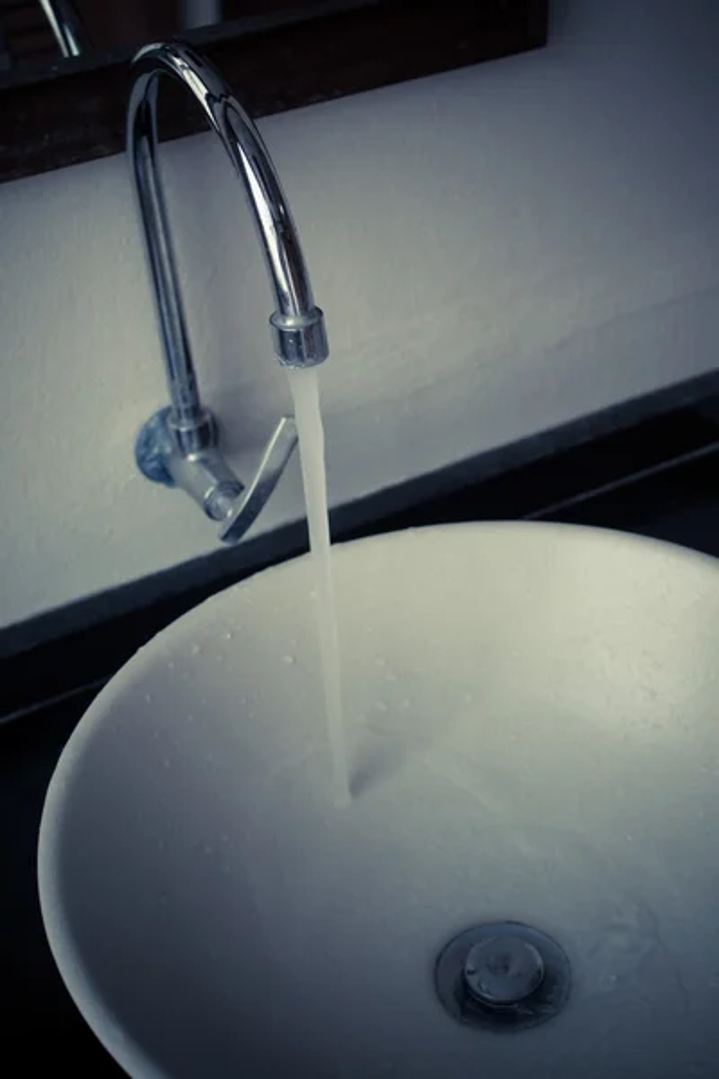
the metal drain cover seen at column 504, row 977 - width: 6.0 cm
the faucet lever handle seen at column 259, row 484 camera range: 99.4 cm
